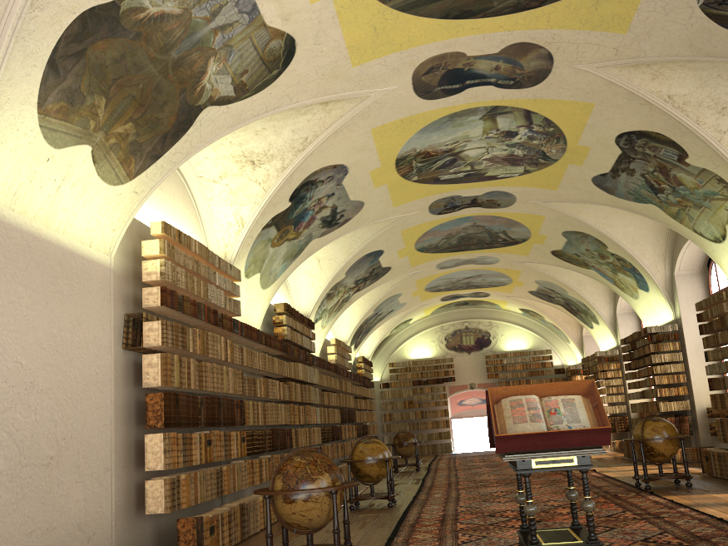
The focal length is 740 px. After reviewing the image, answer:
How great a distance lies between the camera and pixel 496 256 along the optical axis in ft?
89.4

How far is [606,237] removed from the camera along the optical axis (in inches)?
832

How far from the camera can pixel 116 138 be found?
9.28 meters

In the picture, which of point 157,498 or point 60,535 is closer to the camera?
point 60,535

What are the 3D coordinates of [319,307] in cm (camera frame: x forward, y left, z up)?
(2298, 140, -108)

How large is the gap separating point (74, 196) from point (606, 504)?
31.7 ft

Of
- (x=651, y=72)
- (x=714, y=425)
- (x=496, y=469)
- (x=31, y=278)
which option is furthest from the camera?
(x=496, y=469)

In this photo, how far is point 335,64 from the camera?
11384mm

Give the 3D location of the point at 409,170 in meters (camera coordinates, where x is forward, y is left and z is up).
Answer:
(17.01, -1.06, 2.37)

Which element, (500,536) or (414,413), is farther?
(414,413)

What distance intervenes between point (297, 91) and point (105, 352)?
4915 mm

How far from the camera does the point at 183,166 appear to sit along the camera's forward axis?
44.4 ft

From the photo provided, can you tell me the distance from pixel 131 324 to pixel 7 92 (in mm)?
4304

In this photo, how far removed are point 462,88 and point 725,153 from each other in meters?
4.99

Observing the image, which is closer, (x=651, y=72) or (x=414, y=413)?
(x=651, y=72)

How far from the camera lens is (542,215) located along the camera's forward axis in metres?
21.3

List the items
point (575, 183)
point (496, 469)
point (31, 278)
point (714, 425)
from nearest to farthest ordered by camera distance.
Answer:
point (31, 278), point (575, 183), point (714, 425), point (496, 469)

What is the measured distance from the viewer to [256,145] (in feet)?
44.0

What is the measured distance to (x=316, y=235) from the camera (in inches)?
711

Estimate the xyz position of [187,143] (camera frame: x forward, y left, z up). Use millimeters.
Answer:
(10745, 2556, 1876)

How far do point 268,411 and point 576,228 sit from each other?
1099 centimetres

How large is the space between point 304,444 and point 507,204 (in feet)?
28.1

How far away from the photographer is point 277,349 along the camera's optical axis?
56.1 ft
